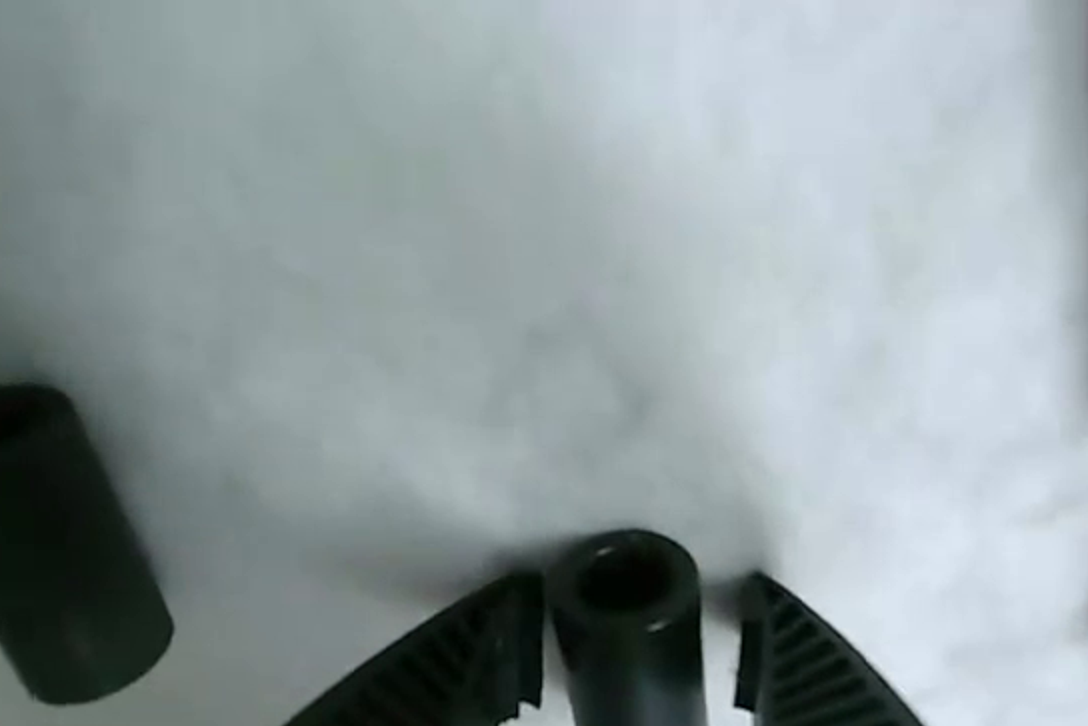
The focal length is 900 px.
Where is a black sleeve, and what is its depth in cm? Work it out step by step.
Position in the image: (633, 693)
Opposite edges: (569, 684), (702, 654)
Apparent size = √((702 - 569)² + (684 - 654)²) = 136 px
True size ≈ 1.8 cm
Depth = focal length × true size / apparent size = 900 × 1.8 / 136 = 11.9 cm
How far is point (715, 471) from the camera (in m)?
0.110
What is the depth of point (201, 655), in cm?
12.7
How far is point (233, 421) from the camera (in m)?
0.103
